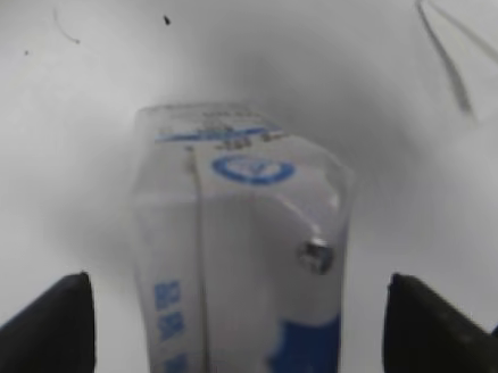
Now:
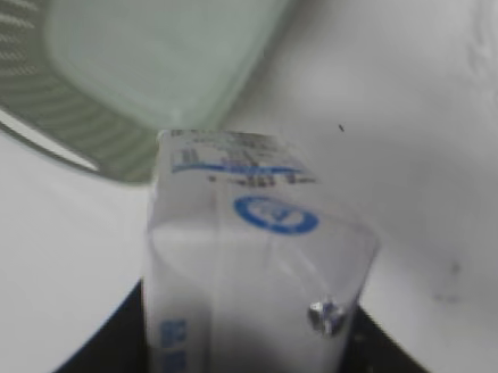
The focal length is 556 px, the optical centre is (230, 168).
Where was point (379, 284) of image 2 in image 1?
hidden
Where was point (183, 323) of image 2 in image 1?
moved
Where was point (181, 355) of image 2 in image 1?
moved
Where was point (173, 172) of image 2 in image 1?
moved
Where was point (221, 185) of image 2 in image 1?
moved
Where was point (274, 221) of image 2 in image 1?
moved
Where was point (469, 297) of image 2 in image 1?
hidden
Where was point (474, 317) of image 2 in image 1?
hidden
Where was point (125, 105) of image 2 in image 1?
out of view
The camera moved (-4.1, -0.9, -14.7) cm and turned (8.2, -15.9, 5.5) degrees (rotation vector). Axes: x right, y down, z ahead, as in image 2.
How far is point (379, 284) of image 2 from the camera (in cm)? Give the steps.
Same point in image 1: hidden, so can't triangulate
Estimated depth ≈ 33.6 cm
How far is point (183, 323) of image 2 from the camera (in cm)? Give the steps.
Same point in image 1: it moved, so can't triangulate
Estimated depth ≈ 8.7 cm
